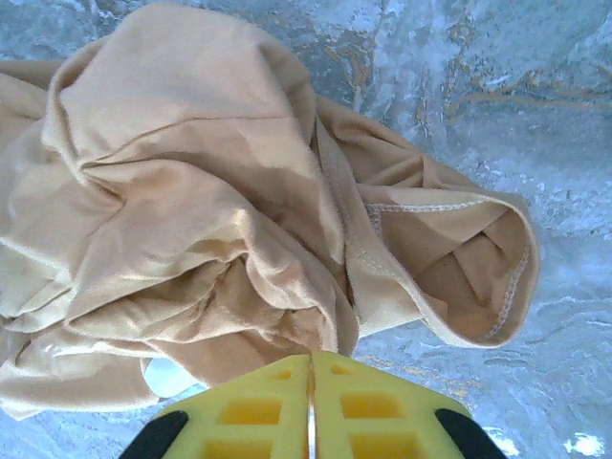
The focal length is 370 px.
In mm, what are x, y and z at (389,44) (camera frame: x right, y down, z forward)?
(40, -91, 181)

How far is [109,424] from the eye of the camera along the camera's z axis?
235mm

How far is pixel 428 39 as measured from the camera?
17.5 cm

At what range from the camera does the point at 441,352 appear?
17.1 cm

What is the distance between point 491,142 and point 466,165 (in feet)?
0.047

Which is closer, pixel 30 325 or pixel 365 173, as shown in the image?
pixel 365 173

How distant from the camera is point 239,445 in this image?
0.054 meters

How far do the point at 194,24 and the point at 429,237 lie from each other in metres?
0.126

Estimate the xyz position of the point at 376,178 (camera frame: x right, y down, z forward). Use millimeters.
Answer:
(31, -23, 166)

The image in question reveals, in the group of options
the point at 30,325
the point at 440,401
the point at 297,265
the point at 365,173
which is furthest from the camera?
the point at 30,325

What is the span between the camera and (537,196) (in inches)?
6.27

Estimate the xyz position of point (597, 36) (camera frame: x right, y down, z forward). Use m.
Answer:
(0.120, -0.080, 0.153)

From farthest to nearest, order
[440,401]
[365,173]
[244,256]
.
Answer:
[365,173]
[244,256]
[440,401]

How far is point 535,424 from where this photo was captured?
6.21 inches

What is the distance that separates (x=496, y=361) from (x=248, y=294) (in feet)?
0.372

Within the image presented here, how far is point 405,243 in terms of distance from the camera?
156mm

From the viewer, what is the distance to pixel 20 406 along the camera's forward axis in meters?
0.234

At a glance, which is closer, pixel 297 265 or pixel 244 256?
pixel 297 265

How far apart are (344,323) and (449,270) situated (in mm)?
58

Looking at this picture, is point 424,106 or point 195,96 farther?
point 424,106

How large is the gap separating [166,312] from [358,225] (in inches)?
3.07

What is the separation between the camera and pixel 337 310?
0.131 metres

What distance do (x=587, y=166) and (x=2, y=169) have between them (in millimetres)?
262
